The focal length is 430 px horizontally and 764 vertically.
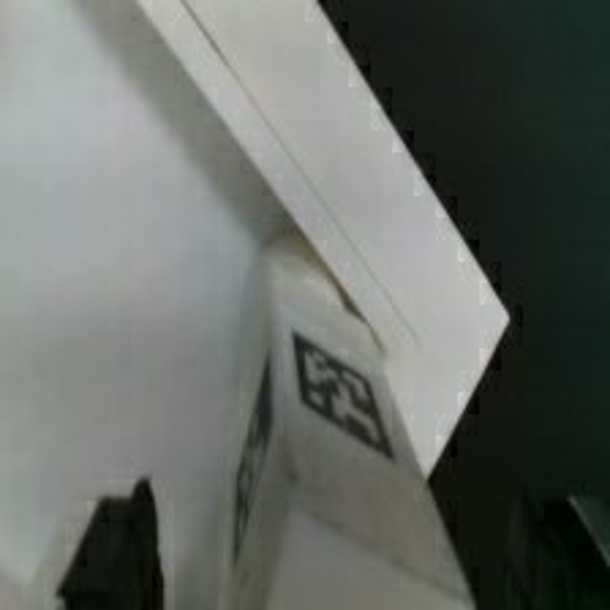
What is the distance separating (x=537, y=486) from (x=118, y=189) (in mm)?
174

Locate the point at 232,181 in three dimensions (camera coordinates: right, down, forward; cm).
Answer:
(-2.5, -2.2, 14.0)

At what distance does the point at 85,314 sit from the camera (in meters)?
0.142

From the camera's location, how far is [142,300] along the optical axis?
14.3cm

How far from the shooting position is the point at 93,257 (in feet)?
0.455

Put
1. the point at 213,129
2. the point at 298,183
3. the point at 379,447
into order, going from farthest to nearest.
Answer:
the point at 213,129
the point at 298,183
the point at 379,447

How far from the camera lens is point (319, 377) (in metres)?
0.092

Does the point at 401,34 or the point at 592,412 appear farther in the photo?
the point at 592,412

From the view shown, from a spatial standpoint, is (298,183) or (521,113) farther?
(521,113)

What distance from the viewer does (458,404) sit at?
0.441 ft

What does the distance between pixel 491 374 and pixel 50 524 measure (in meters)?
0.166

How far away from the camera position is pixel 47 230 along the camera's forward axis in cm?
13.5

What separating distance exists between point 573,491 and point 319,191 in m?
0.142

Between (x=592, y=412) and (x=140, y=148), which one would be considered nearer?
(x=140, y=148)

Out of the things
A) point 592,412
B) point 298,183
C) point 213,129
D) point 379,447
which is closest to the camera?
point 379,447

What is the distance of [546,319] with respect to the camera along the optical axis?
16.6 cm

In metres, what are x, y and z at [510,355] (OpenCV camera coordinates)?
(0.078, 0.012, 0.167)

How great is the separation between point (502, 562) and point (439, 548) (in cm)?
13.4

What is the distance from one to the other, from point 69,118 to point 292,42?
7.2cm

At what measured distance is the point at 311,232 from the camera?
0.390ft

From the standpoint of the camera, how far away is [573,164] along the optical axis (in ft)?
0.510

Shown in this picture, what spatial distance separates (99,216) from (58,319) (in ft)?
0.080

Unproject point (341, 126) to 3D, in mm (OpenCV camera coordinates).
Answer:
(9, -26, 114)
